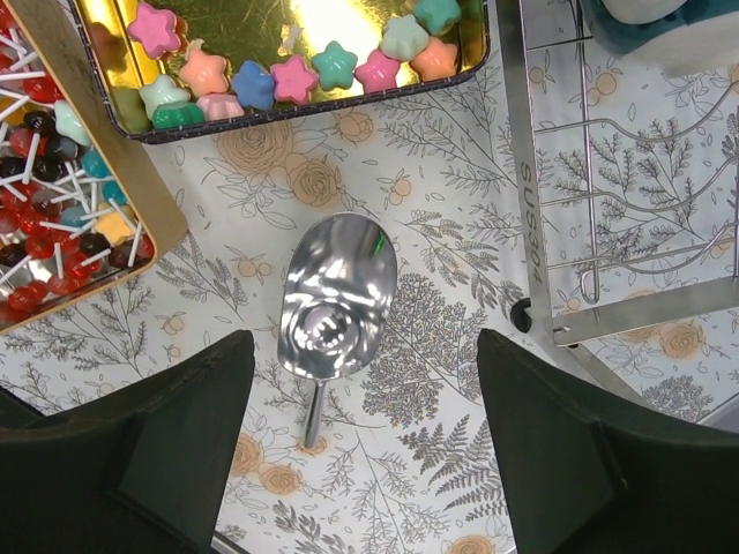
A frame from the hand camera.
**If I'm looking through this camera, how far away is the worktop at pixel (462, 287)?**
about 296 mm

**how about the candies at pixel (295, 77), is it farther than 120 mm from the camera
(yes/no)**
yes

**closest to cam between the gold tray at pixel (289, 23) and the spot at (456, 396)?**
the gold tray at pixel (289, 23)

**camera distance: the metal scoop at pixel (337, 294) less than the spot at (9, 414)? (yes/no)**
yes

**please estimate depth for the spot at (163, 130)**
about 200 mm

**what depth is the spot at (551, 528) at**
about 89 mm

